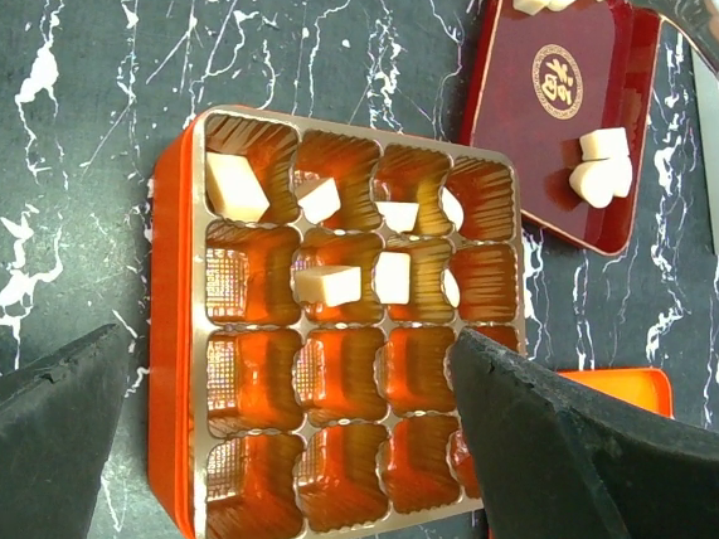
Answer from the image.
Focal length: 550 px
Input: Could you estimate how far the orange compartmented box located at (334,416) is from the fingertips of the gripper? Use centimetres.
Output: 11.1
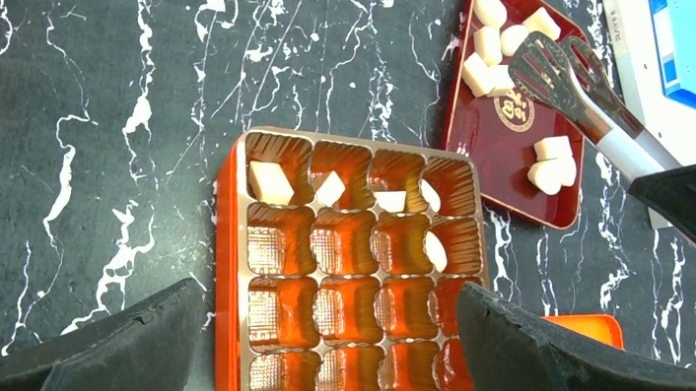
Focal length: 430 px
Input: Could you estimate how far the orange compartmented box located at (314,389) is from the fingertips of the gripper? Use centimetres.
Output: 12.4
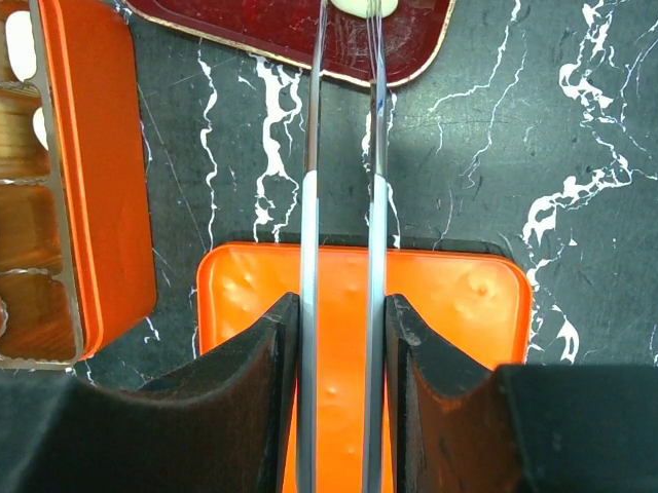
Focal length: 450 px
Input: Could you estimate how far the orange compartmented box located at (72,184) is from the fingertips of the gripper? Use centimetres.
Output: 14.1
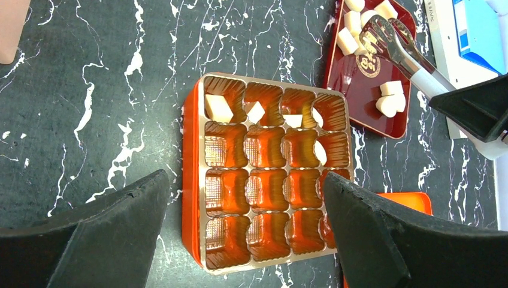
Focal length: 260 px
Input: Could you estimate how far the orange compartmented box located at (274,205) is from the fingertips of the gripper? Use centimetres.
Output: 14.1
